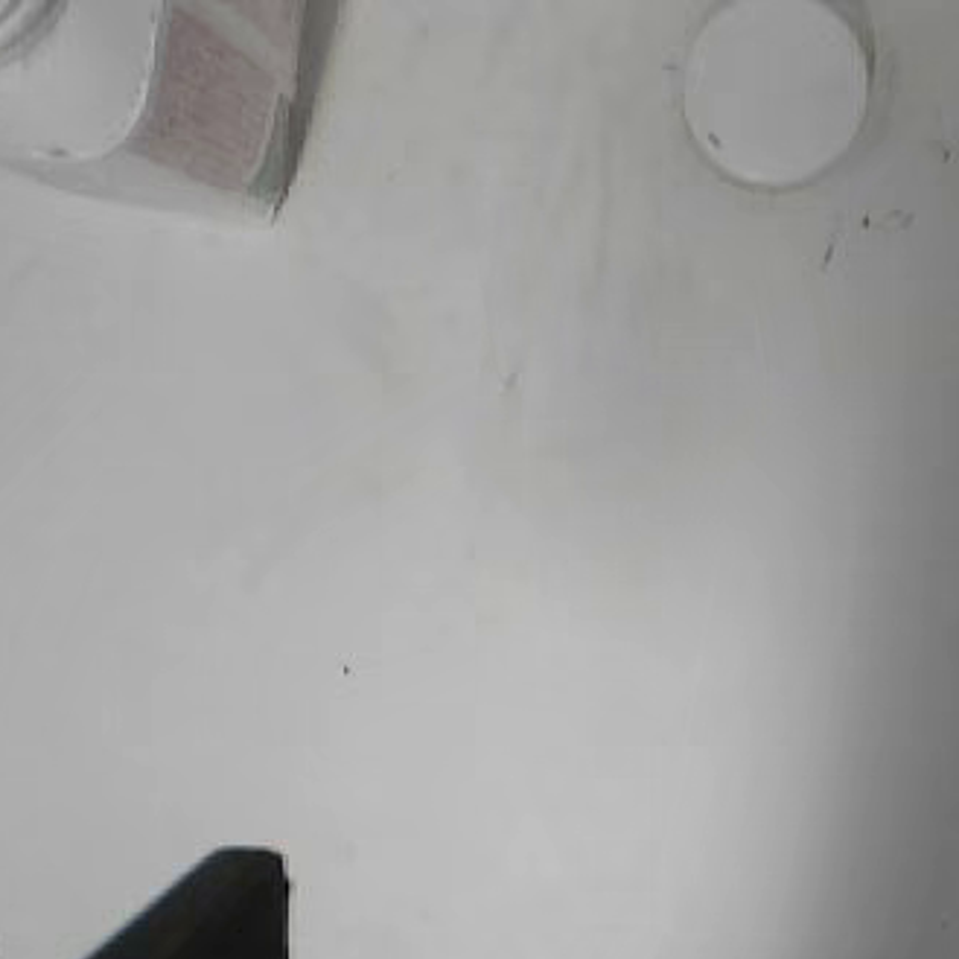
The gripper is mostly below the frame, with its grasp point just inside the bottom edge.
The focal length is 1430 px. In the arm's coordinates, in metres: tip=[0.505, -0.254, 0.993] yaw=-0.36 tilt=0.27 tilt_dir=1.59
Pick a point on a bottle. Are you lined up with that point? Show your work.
Bottle: pixel (126, 100)
Going straight down, the gripper lands at: (727, 596)
Error right in the image: about -0.091 m
Error up in the image: about 0.091 m
Image right, in the arm's axes = (cos(yaw), sin(yaw)) = (cos(-0.36), sin(-0.36)) = (0.936, -0.352)
Image up, in the arm's axes = (-sin(yaw), cos(yaw)) = (0.352, 0.936)
Move = error right * image right + error up * image up = -0.091 * (0.936, -0.352) + 0.091 * (0.352, 0.936) = (-0.053, 0.117) m
Target = tip + move = (0.505, -0.254) + (-0.053, 0.117) = (0.452, -0.137) m
Length of the move = sqrt((-0.053)^2 + 0.117^2) = 0.128 m
Lined up (within 0.02 m)? 0.128 >= 0.02, so no
